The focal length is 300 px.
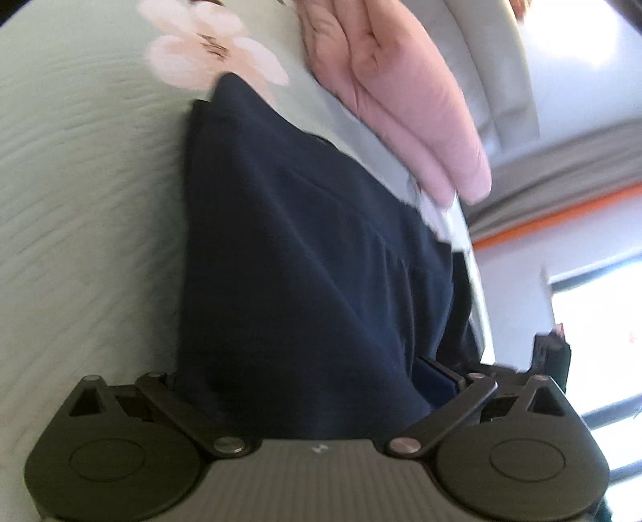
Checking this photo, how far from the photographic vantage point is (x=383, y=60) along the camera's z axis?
0.323 m

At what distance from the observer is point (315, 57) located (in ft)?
1.144

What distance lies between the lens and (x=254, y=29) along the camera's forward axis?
0.837 ft

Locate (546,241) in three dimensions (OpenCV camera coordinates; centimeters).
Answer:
(138.1, -25.8, 143.2)

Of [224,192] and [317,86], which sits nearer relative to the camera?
[224,192]

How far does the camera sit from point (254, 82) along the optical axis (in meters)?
0.220

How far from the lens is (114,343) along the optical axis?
9.3cm

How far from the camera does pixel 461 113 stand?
1.444ft

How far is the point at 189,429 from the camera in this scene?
0.212 feet

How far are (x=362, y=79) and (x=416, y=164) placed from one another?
0.267 m

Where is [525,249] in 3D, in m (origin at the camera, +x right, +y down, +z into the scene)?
(1.260, -0.206, 1.523)

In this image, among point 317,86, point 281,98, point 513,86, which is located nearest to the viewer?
point 281,98

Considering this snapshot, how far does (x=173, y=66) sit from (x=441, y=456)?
239 mm

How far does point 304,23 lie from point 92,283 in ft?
1.823

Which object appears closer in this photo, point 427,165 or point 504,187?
point 427,165

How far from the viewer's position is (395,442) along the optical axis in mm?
61

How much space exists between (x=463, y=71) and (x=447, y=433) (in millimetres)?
1233
